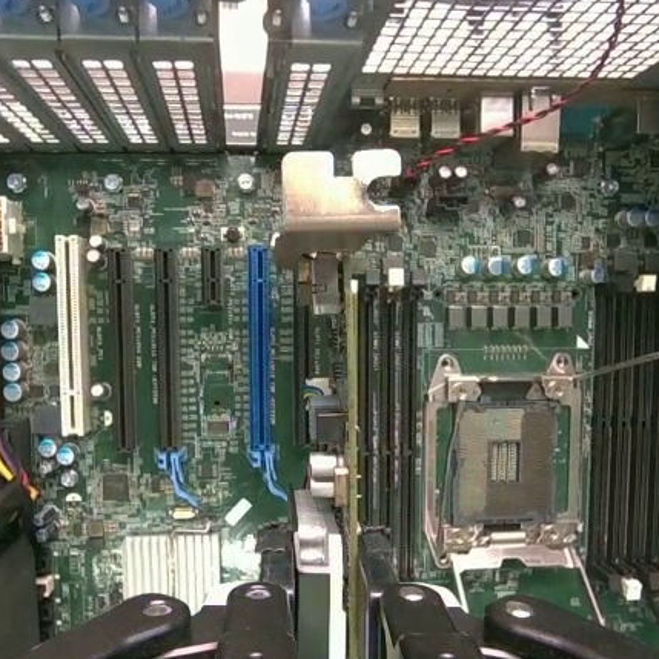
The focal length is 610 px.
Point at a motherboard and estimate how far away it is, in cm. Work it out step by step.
Pixel: (175, 370)
Endpoints: (7, 403), (606, 379)
Span in the image = √((606 - 7)² + (403 - 379)²) = 599 px
Real span ≈ 27.5 cm
Distance from the camera = focal length · real span / span in the image = 610 · 27.5 / 599 = 28.0 cm
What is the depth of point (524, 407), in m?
0.285
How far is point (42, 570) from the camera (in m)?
0.274
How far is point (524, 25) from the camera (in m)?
0.197
